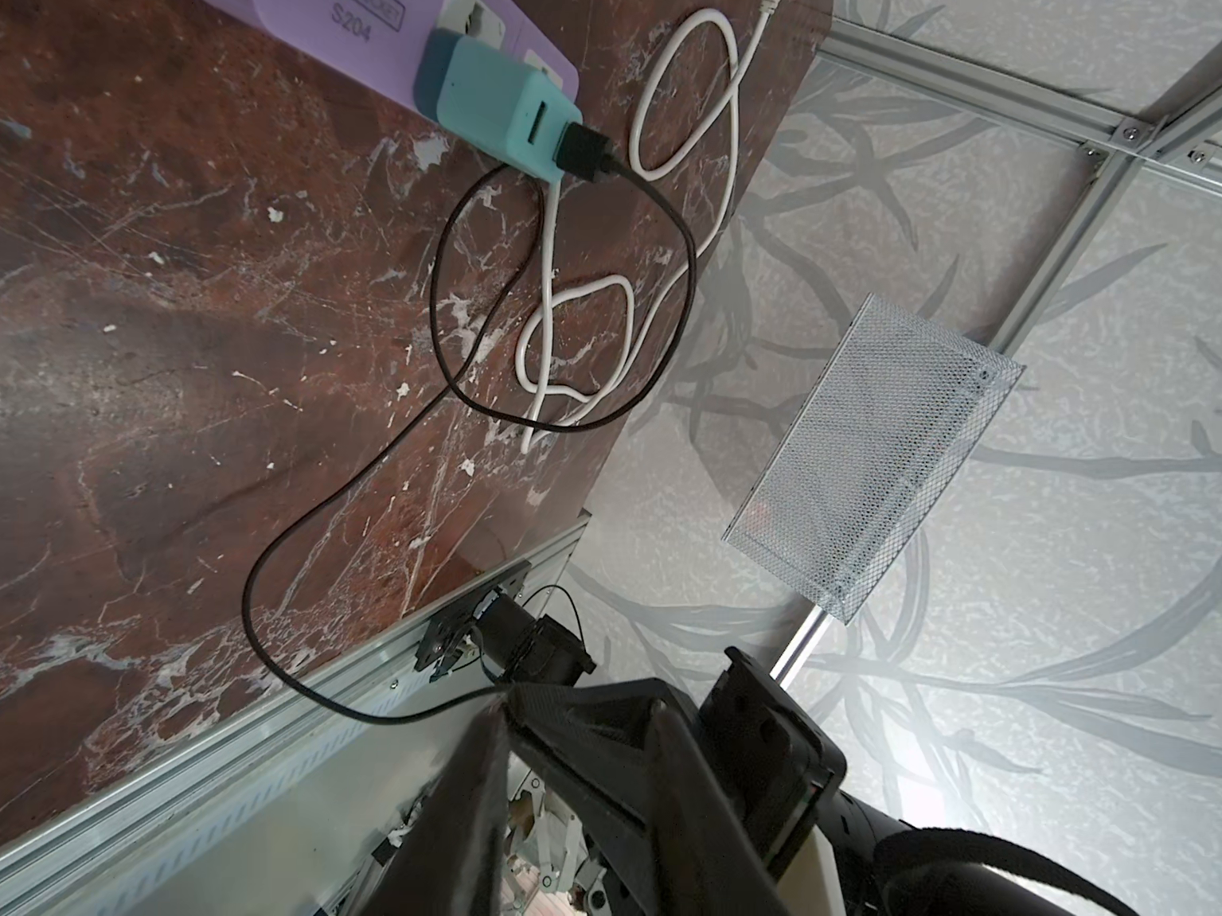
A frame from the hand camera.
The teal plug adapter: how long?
52 mm

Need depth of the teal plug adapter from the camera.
173 mm

